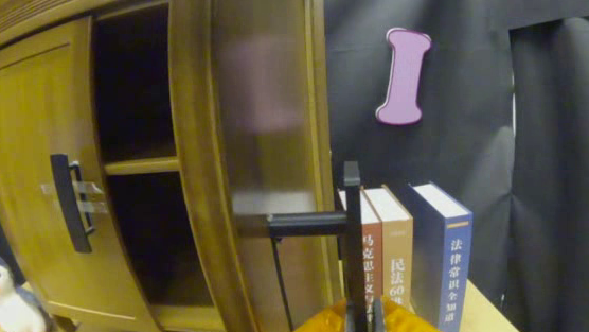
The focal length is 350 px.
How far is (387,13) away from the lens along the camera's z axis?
928 mm

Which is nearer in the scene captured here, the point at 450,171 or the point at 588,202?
the point at 588,202

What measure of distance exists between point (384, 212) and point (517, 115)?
31.41 inches

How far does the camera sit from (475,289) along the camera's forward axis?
0.621 metres

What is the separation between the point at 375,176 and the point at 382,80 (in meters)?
0.352

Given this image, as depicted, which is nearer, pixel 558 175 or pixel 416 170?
pixel 558 175

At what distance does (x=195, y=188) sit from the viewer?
110mm

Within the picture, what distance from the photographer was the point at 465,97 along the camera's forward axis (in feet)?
3.234

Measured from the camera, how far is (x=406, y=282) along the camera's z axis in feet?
1.466

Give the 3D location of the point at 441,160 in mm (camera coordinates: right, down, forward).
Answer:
(483, -21, 1050)

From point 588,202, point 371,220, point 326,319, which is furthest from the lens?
point 588,202

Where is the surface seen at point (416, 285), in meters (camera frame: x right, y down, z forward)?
(0.208, 0.241, 0.537)

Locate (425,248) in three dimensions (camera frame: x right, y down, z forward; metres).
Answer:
(0.199, 0.147, 0.484)

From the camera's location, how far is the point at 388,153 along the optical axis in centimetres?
105.2

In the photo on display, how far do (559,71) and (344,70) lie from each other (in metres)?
0.621

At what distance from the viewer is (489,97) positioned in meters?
0.973

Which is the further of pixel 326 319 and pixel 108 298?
pixel 108 298

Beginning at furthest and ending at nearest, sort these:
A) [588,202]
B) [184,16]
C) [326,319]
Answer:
[588,202]
[326,319]
[184,16]

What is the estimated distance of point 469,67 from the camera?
96.0cm

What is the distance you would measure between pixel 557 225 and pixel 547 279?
213 mm

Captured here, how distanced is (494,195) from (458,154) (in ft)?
0.710

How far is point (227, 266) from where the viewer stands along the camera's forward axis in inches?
4.63

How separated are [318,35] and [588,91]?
2.186 feet
